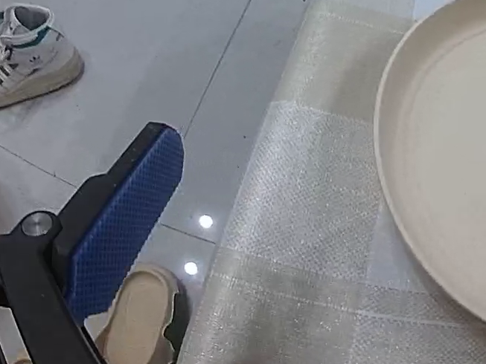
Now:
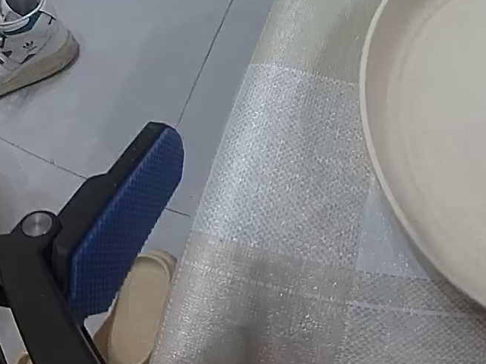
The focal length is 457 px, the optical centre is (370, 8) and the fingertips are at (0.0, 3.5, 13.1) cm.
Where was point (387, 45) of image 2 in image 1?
[397, 89]
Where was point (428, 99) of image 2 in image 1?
[428, 136]
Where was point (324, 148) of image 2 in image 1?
[339, 178]
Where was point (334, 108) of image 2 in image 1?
[348, 143]
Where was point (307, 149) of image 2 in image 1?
[323, 179]
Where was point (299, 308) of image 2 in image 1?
[315, 316]
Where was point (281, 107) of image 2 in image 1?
[301, 141]
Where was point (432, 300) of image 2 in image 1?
[430, 311]
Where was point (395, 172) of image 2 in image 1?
[403, 199]
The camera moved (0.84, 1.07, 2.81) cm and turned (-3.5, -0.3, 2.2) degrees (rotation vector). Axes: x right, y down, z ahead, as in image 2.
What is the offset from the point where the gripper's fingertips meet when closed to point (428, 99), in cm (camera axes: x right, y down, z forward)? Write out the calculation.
In image 1: (428, 136)
Lens distortion: small
Without the rotation = (428, 136) rotated by (3.5, 0.3, -2.2) degrees = (434, 104)
Disparity in x = 434 − 428 = 6 px, too small to triangulate
Depth ≈ 20.4 cm
Right of the camera = (x − centre x) × depth ÷ focal length = (428 − 370) × 20.4 ÷ 457 = 2.6 cm
Down from the camera = (y − centre y) × depth ÷ focal length = (99 − 8) × 20.4 ÷ 457 = 4.1 cm
From the fingertips = (right, down, depth) − fingertips = (2.6, 4.1, 20.4) − (0.0, 3.5, 13.1) = (2.6, 0.6, 7.3) cm
Would closing now pinch that exact spot? no
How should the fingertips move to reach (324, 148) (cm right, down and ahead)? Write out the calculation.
In image 1: (339, 178)
Lens distortion: small
Without the rotation = (339, 178) rotated by (3.5, 0.3, -2.2) degrees = (348, 148)
Disparity in x = 348 − 324 = 24 px
Pixels from centre = 348 − 370 = -22 px
Depth = (focal length × move right − pixels from centre × move ahead) ÷ disparity = (457 × 0.84 − (-22) × 2.81) ÷ 24 = (383.88 − (-61.82)) ÷ 24 = 445.7 ÷ 24 = 18.6 cm
Right of the camera ≈ -1.9 cm
Down from the camera ≈ 5.9 cm
From the fingertips = (right, down, depth) − fingertips = (-1.9, 5.9, 18.6) − (0.0, 3.5, 13.1) = (-1.9, 2.4, 5.5) cm
Would closing now pinch that exact spot? no
